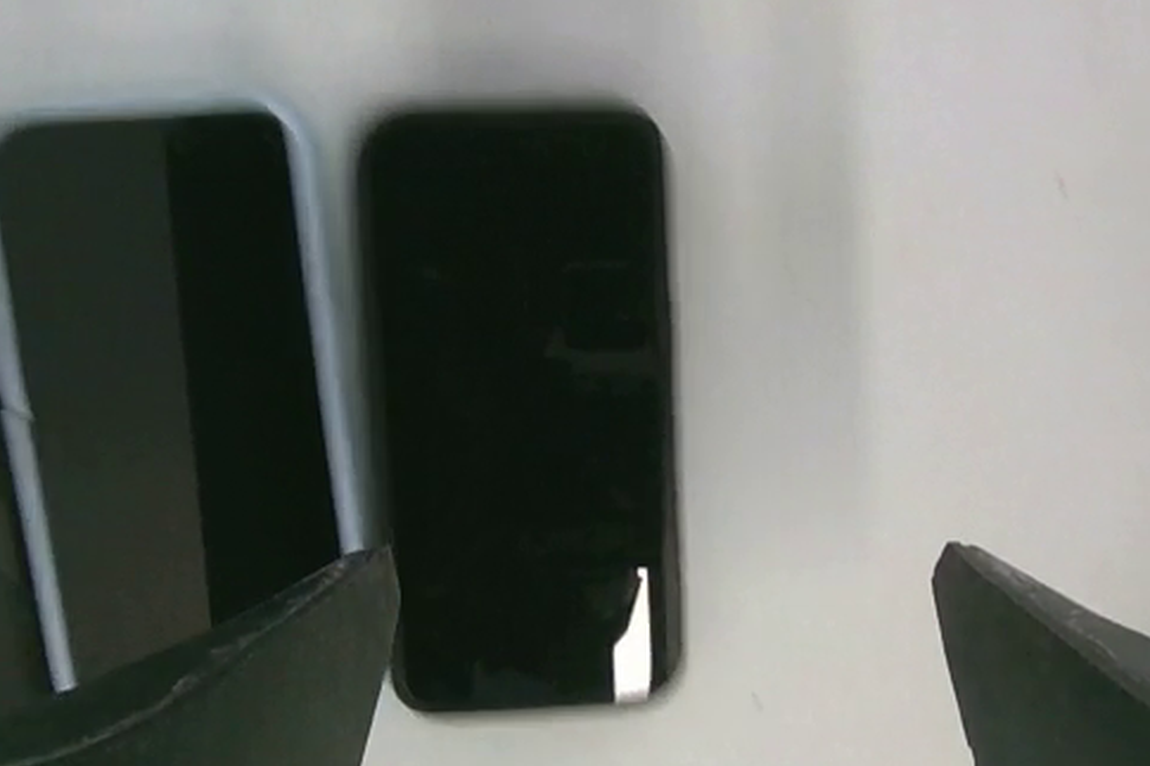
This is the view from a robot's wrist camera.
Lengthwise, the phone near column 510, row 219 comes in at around 5.9 in.
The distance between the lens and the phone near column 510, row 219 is 8.8 in.
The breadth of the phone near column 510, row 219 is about 2.8 in.
